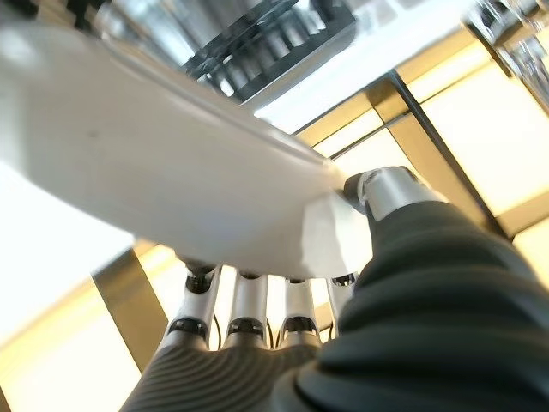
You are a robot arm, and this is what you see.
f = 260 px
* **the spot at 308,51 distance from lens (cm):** 27.4
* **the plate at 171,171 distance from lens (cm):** 8.2
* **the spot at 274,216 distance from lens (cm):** 9.4
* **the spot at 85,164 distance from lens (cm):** 7.8
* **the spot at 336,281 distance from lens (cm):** 11.0
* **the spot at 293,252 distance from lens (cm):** 9.9
